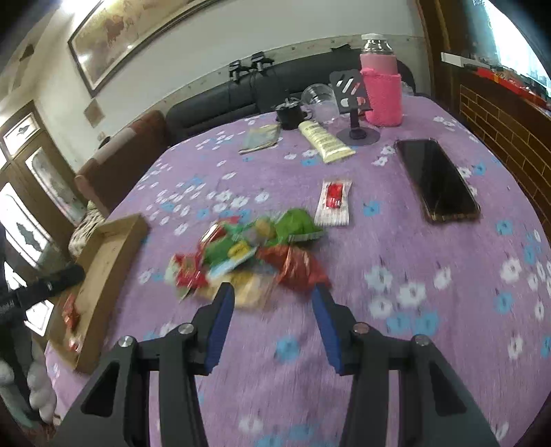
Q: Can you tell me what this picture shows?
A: It shows a table with a purple floral cloth, holding a pile of colorful wrapped items, a bottle in a pink sleeve and various other small things, with dark gripper fingers in the foreground.
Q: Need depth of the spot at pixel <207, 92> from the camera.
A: The depth at the spot at pixel <207, 92> is 124 cm.
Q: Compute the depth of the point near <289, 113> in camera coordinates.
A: Relative to the camera, the point near <289, 113> sits at a depth of 40 cm.
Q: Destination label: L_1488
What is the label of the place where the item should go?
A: The destination label is L_1488.
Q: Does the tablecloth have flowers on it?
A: Yes, it has a floral pattern.
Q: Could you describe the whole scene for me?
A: A table covered in a purple cloth with white and blue flowers fills most of the view, with a heap of colorful packets near its middle and a dark rectangular object off to the right. Behind it are dark upholstered seats and a pale wall with a framed picture. Black gripper fingers reach in from the bottom, and another dark mechanical part shows at the left edge.
